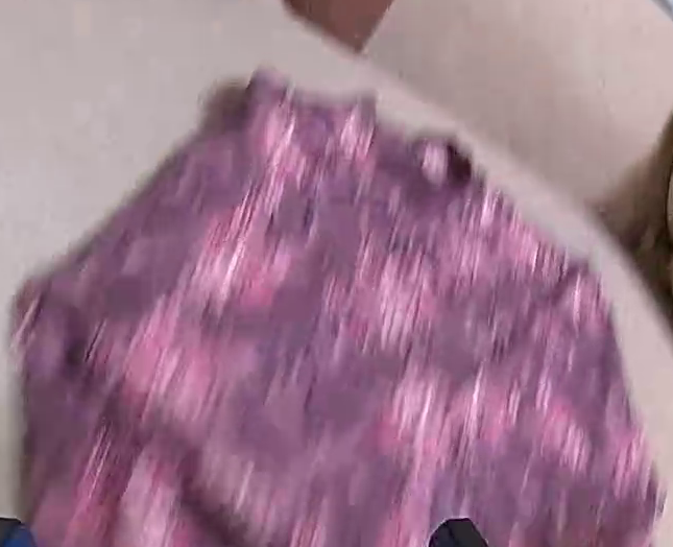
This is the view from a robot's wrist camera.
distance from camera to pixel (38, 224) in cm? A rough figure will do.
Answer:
28 cm, roughly.
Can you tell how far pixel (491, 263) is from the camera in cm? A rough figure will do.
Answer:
Roughly 46 cm from the viewpoint.
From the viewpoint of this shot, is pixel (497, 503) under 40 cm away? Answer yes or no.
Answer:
Yes.
